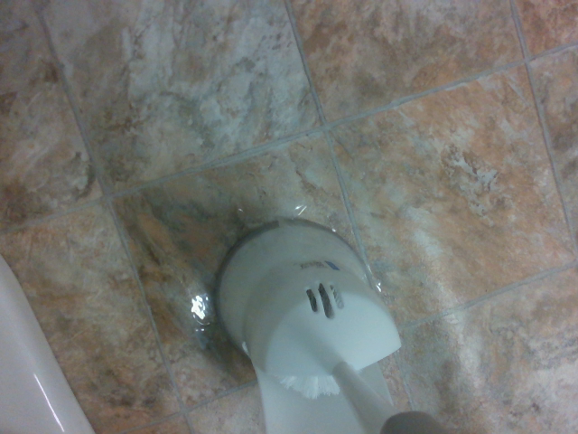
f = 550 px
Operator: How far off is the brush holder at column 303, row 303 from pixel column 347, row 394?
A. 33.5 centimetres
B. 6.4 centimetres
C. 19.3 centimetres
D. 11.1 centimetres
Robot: B
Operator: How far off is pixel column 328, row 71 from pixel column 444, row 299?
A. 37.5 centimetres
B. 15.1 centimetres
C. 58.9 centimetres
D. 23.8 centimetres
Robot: D
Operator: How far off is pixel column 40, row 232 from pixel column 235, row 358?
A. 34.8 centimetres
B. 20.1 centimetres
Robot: B
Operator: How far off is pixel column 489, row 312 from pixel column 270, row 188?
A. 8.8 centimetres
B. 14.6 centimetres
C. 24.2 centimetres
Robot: C
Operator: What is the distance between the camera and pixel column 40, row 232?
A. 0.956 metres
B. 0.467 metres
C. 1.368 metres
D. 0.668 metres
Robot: B
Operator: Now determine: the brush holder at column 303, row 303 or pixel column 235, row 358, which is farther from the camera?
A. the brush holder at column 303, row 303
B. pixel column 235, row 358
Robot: B
